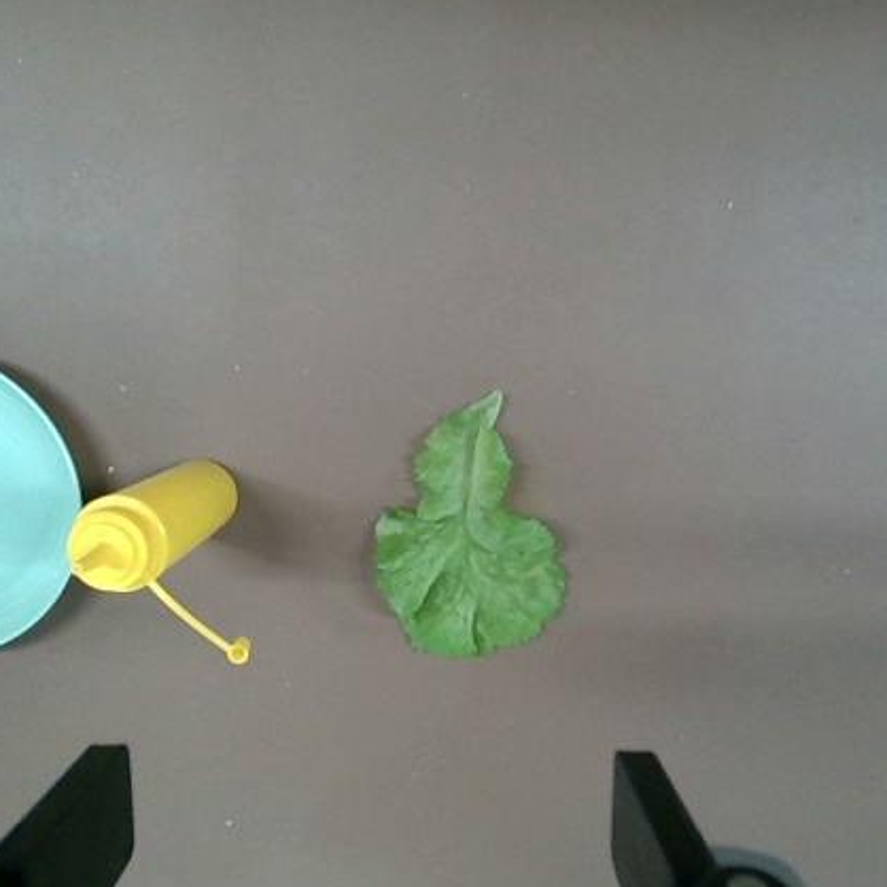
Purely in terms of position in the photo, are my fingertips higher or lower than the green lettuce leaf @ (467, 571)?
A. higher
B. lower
B.
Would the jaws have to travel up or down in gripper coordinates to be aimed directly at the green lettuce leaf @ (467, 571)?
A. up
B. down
B.
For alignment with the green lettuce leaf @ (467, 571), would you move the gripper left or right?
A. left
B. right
B.
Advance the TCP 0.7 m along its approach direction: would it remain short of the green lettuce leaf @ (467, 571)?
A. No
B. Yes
A.
